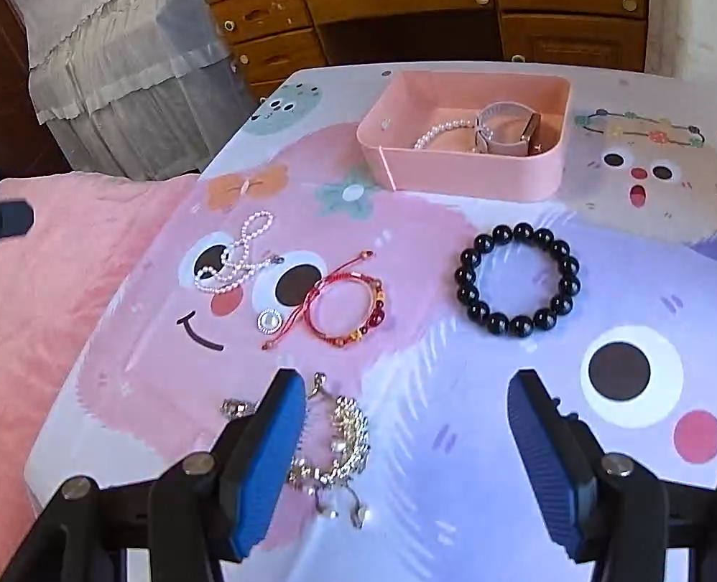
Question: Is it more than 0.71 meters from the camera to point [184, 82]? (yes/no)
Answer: Yes.

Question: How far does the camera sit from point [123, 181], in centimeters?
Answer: About 92.5 centimeters.

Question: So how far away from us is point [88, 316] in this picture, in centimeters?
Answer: About 65.6 centimeters.

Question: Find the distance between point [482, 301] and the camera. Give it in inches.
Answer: About 10.8 inches.

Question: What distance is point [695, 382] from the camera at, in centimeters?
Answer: About 20.3 centimeters.

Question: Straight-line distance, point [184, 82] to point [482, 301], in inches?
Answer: About 52.6 inches.

